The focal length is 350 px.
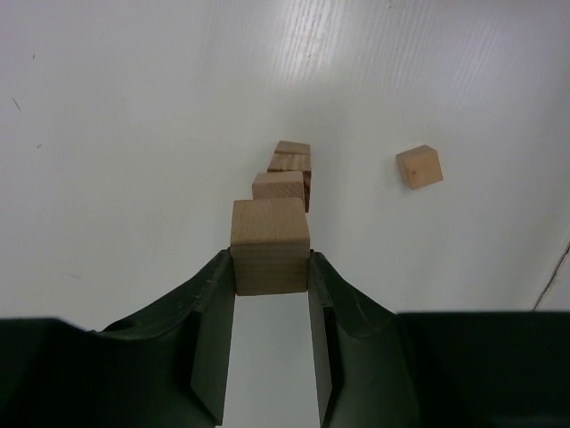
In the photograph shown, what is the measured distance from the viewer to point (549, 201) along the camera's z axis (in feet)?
1.137

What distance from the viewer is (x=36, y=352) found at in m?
0.037

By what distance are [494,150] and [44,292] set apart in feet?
1.703

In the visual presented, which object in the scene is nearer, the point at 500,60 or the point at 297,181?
the point at 297,181

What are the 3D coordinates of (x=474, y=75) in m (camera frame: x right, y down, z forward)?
(0.168, -0.125, 0.312)

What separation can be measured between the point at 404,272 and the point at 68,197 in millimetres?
372

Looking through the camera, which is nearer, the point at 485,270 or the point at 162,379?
the point at 162,379

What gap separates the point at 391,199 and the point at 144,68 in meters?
0.269

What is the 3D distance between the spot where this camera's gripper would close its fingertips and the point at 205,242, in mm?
246

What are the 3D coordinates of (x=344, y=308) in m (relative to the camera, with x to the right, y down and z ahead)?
(0.013, 0.023, 0.084)

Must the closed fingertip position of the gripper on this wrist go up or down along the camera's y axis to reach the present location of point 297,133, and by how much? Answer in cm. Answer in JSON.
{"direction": "up", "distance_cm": 9.7}

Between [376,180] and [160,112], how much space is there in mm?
221

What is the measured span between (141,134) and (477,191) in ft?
1.115

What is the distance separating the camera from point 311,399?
447mm

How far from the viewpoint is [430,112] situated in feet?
1.063

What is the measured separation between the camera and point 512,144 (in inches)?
12.99

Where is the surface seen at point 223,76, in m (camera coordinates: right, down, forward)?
(-0.060, -0.128, 0.322)

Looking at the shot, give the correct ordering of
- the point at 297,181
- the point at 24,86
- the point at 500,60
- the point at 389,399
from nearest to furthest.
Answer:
1. the point at 389,399
2. the point at 297,181
3. the point at 500,60
4. the point at 24,86

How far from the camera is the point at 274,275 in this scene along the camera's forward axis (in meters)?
0.144

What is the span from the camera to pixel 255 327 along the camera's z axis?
0.414 meters

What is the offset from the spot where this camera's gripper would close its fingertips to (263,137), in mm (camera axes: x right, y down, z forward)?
(-18, -93, 190)

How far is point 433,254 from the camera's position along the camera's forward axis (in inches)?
14.62

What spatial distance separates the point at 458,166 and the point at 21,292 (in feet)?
1.676

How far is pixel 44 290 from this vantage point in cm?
41.1

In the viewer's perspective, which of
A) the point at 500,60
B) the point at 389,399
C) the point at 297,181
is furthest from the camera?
the point at 500,60

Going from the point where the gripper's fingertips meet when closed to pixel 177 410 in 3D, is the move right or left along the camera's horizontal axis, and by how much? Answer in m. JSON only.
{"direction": "left", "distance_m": 0.017}
